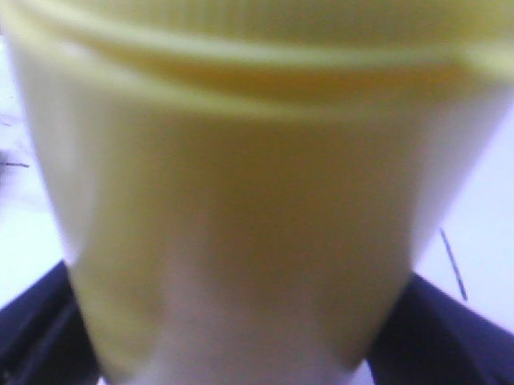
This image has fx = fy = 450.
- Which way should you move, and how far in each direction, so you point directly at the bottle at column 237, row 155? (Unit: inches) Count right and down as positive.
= [0.0, -1.7]
